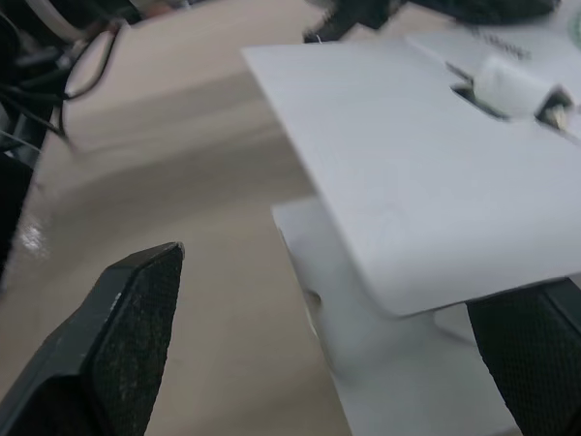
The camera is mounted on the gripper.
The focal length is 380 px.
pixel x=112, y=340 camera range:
6.0cm.
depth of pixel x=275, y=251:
20.6cm.
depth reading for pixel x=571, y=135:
10.6cm.
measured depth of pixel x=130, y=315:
6.6cm.
